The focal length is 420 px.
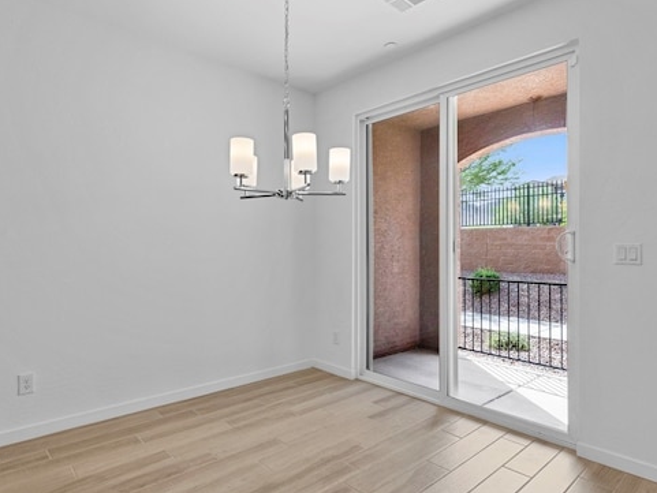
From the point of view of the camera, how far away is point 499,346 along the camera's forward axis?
130 inches

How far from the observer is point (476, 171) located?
3244 mm

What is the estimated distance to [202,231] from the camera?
3.49 metres

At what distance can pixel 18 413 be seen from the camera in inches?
102

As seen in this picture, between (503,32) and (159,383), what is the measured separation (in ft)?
11.8

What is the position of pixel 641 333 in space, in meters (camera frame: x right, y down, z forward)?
(1.69, 0.47, 2.31)

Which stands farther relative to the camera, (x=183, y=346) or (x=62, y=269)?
(x=183, y=346)

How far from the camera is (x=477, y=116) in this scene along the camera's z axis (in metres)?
3.25

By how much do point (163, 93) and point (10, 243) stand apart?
1.55m

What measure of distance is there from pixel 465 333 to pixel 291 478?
179 cm

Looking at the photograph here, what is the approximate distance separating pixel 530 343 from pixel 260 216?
248cm

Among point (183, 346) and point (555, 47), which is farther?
point (183, 346)

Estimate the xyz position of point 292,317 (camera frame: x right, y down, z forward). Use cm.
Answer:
(-36, 71, 415)

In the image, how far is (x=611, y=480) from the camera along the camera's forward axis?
2239mm

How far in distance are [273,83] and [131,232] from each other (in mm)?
1955

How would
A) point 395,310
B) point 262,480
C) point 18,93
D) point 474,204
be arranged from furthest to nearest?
point 395,310
point 474,204
point 18,93
point 262,480

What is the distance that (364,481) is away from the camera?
7.18 ft

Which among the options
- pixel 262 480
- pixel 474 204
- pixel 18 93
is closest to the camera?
pixel 262 480

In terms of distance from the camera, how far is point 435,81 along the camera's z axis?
3309mm

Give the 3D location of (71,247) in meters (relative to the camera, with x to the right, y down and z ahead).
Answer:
(-1.77, 0.01, 2.82)

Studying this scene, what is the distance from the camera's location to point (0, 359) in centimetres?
252

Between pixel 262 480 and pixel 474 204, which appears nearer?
pixel 262 480

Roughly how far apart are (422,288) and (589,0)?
2.19 m
